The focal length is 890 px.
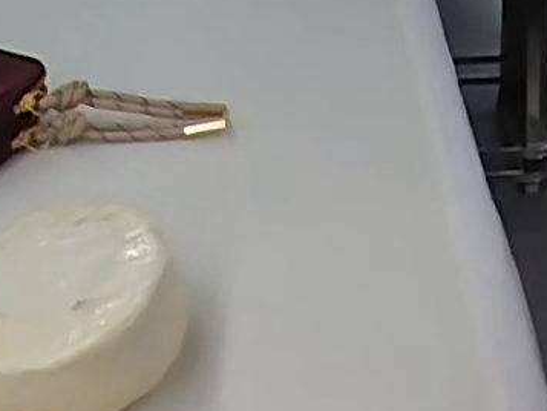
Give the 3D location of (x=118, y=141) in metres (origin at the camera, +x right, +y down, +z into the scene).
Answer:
(-0.084, -0.034, 0.486)

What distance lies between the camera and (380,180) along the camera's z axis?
49.2 centimetres

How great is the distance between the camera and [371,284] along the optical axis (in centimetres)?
45.4

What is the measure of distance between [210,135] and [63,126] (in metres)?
0.08

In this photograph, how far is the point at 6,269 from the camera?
35.5 centimetres

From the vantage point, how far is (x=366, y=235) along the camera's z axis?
465 mm

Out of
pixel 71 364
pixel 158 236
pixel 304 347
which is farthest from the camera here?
pixel 304 347

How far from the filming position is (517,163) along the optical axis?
1654 mm

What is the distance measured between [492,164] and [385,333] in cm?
125.7

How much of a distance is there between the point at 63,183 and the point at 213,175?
0.267 ft

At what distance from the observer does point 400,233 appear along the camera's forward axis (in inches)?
18.25

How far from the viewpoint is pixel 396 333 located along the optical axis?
44.8 cm

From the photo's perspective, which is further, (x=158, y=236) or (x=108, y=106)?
(x=108, y=106)

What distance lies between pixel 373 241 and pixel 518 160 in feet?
4.13

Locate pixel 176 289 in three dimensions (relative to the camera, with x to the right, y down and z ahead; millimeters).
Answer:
(-39, 33, 358)

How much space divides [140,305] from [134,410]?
45 mm

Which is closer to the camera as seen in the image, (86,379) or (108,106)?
(86,379)

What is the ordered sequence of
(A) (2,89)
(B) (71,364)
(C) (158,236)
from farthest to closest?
1. (A) (2,89)
2. (C) (158,236)
3. (B) (71,364)

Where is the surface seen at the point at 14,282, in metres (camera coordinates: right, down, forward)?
(-0.100, 0.030, 0.346)

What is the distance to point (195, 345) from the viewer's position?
1.231 feet

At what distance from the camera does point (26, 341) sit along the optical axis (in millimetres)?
319

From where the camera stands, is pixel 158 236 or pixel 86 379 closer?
pixel 86 379

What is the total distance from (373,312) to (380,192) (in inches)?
2.78
